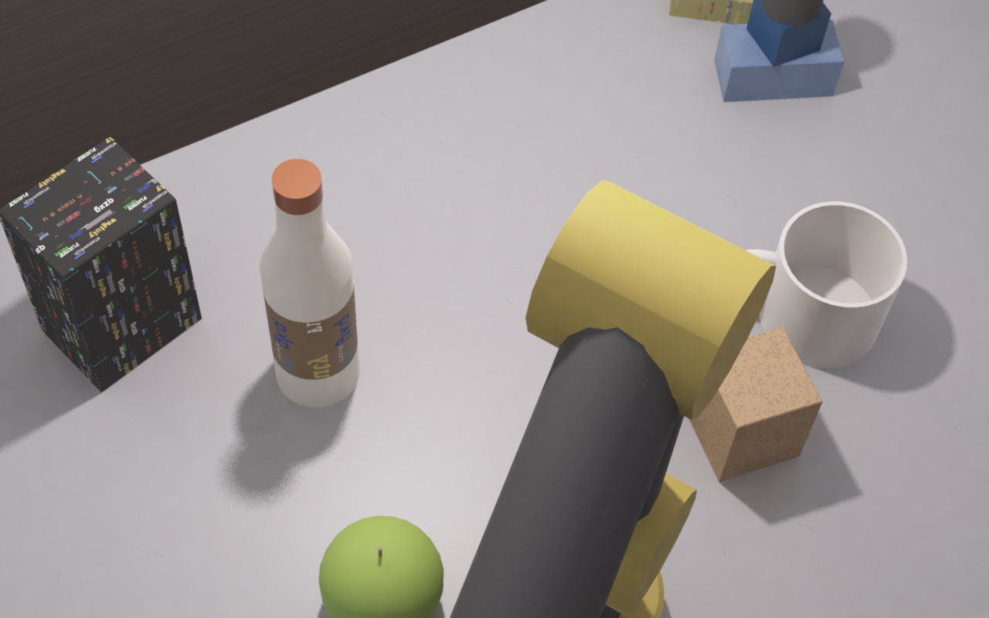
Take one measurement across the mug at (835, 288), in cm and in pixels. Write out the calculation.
True size: about 10.7 cm
Endpoints: (787, 223), (874, 341)
Size in the image = sqrt((874 - 787)^2 + (341 - 223)^2) = 147 px
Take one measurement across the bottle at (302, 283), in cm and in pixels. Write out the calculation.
True size: about 5.8 cm
Endpoints: (262, 289), (352, 276)
Size in the image = sqrt((352 - 262)^2 + (289 - 276)^2) = 91 px
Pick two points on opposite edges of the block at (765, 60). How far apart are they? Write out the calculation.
True size: about 10.1 cm
Endpoints: (715, 63), (842, 57)
Size in the image = sqrt((842 - 715)^2 + (63 - 57)^2) = 127 px
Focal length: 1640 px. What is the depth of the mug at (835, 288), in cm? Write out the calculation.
Distance from the camera = focal length * true size / size in the image = 1640 * 10.7 / 147 = 119.4 cm
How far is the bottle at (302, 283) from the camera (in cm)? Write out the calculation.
Distance from the camera = focal length * true size / size in the image = 1640 * 5.8 / 91 = 104.5 cm
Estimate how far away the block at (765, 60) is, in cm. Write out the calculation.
Distance from the camera = focal length * true size / size in the image = 1640 * 10.1 / 127 = 130.4 cm
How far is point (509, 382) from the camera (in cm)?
117.9
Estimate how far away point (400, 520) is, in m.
1.051
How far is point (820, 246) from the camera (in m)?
1.214
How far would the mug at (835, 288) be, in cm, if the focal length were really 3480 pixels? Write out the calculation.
Distance from the camera = focal length * true size / size in the image = 3480 * 10.7 / 147 = 253.3 cm
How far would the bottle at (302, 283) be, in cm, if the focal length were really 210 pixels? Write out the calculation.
Distance from the camera = focal length * true size / size in the image = 210 * 5.8 / 91 = 13.4 cm
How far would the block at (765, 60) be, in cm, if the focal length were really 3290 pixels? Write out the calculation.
Distance from the camera = focal length * true size / size in the image = 3290 * 10.1 / 127 = 261.6 cm
